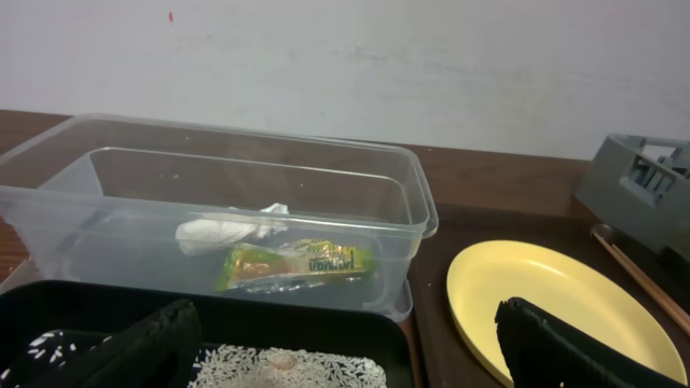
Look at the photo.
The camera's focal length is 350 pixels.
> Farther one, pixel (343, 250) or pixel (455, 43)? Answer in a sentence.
My answer is pixel (455, 43).
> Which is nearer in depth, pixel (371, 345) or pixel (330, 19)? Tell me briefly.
Closer: pixel (371, 345)
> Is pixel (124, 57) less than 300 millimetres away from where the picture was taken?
Nope
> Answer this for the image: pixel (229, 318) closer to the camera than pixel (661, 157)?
Yep
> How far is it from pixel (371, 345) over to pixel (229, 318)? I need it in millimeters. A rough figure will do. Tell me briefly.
Looks like 104 millimetres.
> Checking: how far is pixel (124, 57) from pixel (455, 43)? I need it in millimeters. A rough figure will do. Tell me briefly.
About 503 millimetres.
